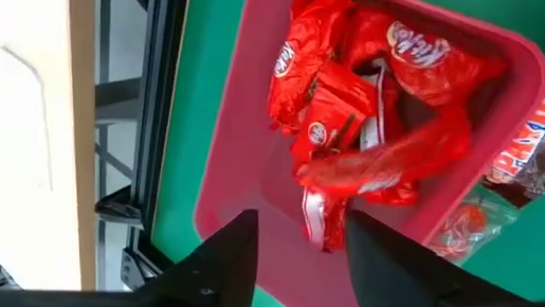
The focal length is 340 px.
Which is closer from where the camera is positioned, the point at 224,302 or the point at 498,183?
the point at 224,302

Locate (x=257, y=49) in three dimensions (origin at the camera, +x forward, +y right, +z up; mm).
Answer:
(187, -8, 56)

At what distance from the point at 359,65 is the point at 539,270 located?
0.155 meters

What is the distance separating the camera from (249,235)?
0.084 meters

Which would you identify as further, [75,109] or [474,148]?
[75,109]

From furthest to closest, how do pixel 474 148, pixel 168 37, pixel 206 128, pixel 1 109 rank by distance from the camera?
1. pixel 1 109
2. pixel 206 128
3. pixel 168 37
4. pixel 474 148

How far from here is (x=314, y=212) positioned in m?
0.225

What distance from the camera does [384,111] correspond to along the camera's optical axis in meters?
0.189

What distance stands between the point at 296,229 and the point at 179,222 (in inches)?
5.94

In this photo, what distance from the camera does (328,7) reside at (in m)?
0.178

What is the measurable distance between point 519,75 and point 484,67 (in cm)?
1.6

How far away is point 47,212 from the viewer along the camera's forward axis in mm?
496

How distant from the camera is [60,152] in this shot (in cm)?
40.9

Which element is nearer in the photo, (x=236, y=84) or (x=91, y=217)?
(x=236, y=84)

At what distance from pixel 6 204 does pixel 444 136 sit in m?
0.697

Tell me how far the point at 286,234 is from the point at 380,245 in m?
0.194

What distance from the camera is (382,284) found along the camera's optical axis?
0.075 m

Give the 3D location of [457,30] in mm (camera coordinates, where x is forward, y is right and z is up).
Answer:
(158, 83, 55)

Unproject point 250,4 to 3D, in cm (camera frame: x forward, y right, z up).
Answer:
(16.6, -1.1, 7.1)

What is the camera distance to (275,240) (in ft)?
0.849

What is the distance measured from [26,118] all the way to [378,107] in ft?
1.450

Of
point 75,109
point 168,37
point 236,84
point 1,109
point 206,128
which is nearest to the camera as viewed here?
point 236,84

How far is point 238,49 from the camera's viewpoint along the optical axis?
17.6 cm
